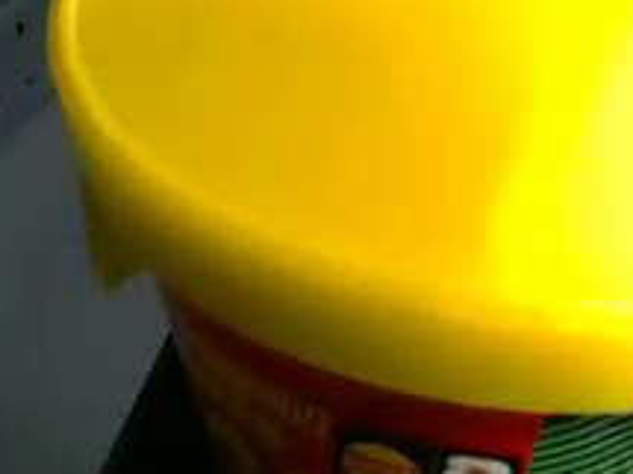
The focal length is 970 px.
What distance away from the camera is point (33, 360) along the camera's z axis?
1.062ft

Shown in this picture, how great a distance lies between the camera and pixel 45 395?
0.313 meters

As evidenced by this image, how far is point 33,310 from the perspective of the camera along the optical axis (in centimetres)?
34.0

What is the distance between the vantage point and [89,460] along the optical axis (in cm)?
29.5

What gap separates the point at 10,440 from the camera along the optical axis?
0.300 m
